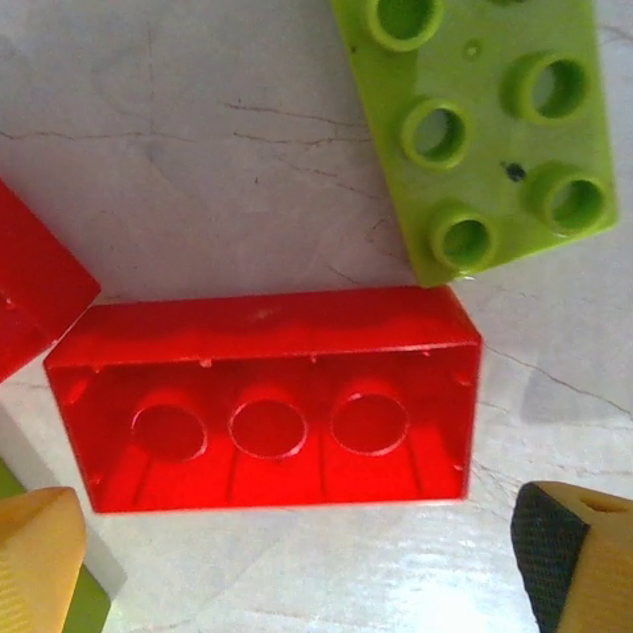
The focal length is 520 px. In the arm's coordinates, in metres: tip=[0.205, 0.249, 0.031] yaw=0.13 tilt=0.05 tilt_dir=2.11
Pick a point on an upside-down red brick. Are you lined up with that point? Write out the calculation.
Upside-down red brick: at (269, 402)
Going straight down, the gripper lands at: (299, 445)
Error right in the image ≈ -0.004 m
Error up in the image ≈ 0.025 m
Image right, in the arm's axes = (cos(yaw), sin(yaw)) = (cos(0.13), sin(0.13)) = (0.992, 0.130)
Image up, in the arm's axes = (-sin(yaw), cos(yaw)) = (-0.130, 0.992)
Move = error right × image right + error up × image up = -0.004 × (0.992, 0.130) + 0.025 × (-0.130, 0.992) = (-0.007, 0.024) m
Target = tip + move = (0.205, 0.249) + (-0.007, 0.024) = (0.198, 0.273) m
Distance to move = √((-0.007)² + 0.024²) = 0.025 m
Lined up (within 0.02 m)? 0.025 ≥ 0.02, so no
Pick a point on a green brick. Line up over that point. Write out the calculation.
Green brick: at (475, 125)
Going straight down, the gripper lands at: (299, 445)
Error right in the image ≈ 0.026 m
Error up in the image ≈ 0.065 m
Image right, in the arm's axes = (cos(yaw), sin(yaw)) = (cos(0.13), sin(0.13)) = (0.992, 0.130)
Image up, in the arm's axes = (-sin(yaw), cos(yaw)) = (-0.130, 0.992)
Move = error right × image right + error up × image up = 0.026 × (0.992, 0.130) + 0.065 × (-0.130, 0.992) = (0.017, 0.068) m
Target = tip + move = (0.205, 0.249) + (0.017, 0.068) = (0.222, 0.317) m
Distance to move = √(0.017² + 0.068²) = 0.070 m
Already lined up (within 0.02 m)? 0.070 ≥ 0.02, so no
